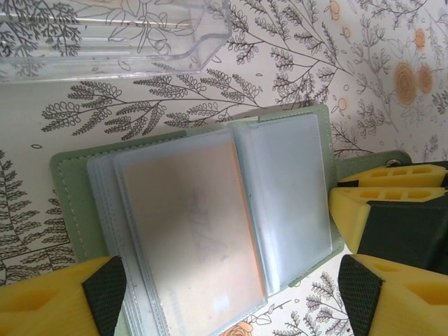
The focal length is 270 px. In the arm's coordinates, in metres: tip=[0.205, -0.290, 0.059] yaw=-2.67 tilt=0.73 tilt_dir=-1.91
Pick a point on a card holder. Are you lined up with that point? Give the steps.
Card holder: at (308, 126)
Going straight down, the gripper lands at: (186, 245)
Error right in the image ≈ 0.083 m
Error up in the image ≈ 0.062 m
Image right, in the arm's axes = (cos(yaw), sin(yaw)) = (cos(-2.67), sin(-2.67)) = (-0.891, -0.454)
Image up, in the arm's axes = (-sin(yaw), cos(yaw)) = (0.454, -0.891)
Move = error right × image right + error up × image up = 0.083 × (-0.891, -0.454) + 0.062 × (0.454, -0.891) = (-0.046, -0.093) m
Target = tip + move = (0.205, -0.290) + (-0.046, -0.093) = (0.159, -0.383) m
Length of the move = √((-0.046)² + (-0.093)²) = 0.104 m
Lined up (within 0.02 m)? 0.104 ≥ 0.02, so no
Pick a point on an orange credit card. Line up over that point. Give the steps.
Orange credit card: at (189, 223)
Going straight down, the gripper lands at: (186, 245)
Error right in the image ≈ 0.002 m
Error up in the image ≈ 0.010 m
Image right, in the arm's axes = (cos(yaw), sin(yaw)) = (cos(-2.67), sin(-2.67)) = (-0.891, -0.454)
Image up, in the arm's axes = (-sin(yaw), cos(yaw)) = (0.454, -0.891)
Move = error right × image right + error up × image up = 0.002 × (-0.891, -0.454) + 0.010 × (0.454, -0.891) = (0.003, -0.010) m
Target = tip + move = (0.205, -0.290) + (0.003, -0.010) = (0.208, -0.300) m
Length of the move = √(0.003² + (-0.010)²) = 0.010 m
Lined up already (within 0.02 m)? 0.010 < 0.02, so yes
